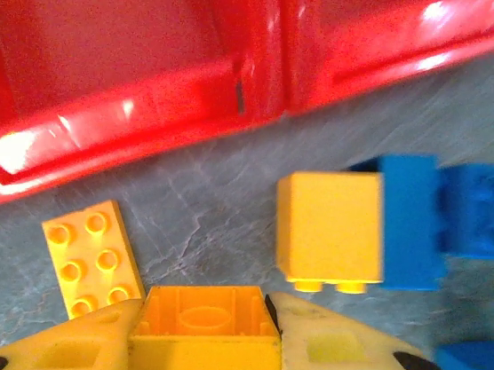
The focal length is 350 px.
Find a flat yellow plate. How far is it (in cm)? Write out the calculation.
Position in the image: (93, 257)
Edges: (55, 270), (130, 247)
Span in the image = sqrt((130 - 55)^2 + (270 - 247)^2) = 78 px
Physical span: about 3.2 cm
Distance = focal length * physical span / span in the image = 350 * 3.2 / 78 = 14.4 cm
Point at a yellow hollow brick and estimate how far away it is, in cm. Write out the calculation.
Position in the image: (203, 362)
Edges: (131, 341), (280, 341)
Span in the image = 280 - 131 = 149 px
Physical span: about 2.9 cm
Distance = focal length * physical span / span in the image = 350 * 2.9 / 149 = 6.8 cm
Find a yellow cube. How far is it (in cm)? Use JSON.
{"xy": [330, 229], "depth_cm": 12.4}
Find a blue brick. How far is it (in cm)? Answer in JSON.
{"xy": [410, 222], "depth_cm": 12.3}
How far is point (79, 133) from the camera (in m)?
0.12
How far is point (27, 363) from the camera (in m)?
0.06
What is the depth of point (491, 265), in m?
0.15
